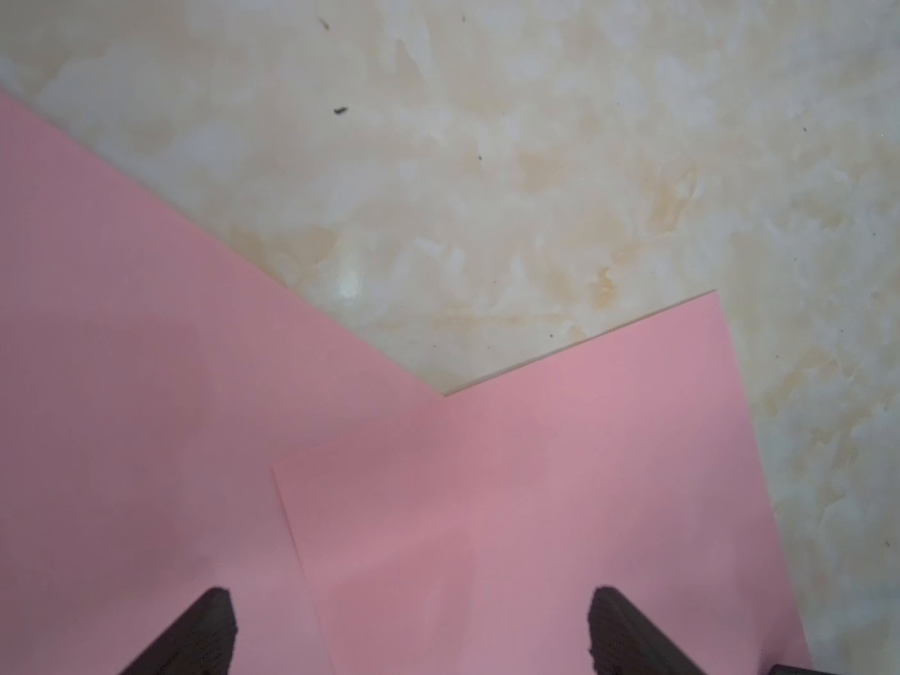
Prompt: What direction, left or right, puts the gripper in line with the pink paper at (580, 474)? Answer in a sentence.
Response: To line up with the pink paper at (580, 474), the gripper must shift right.

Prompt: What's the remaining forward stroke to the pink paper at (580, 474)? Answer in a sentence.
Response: The forward offset of the pink paper at (580, 474) from the gripper's fingertips along the tool axis is 5.8 centimeters.

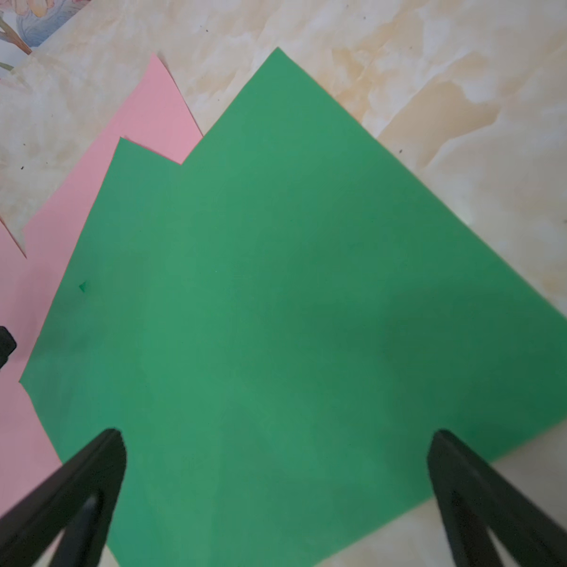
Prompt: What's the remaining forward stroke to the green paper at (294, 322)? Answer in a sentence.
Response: The forward offset of the green paper at (294, 322) from the gripper's fingertips along the tool axis is 5.1 centimeters.

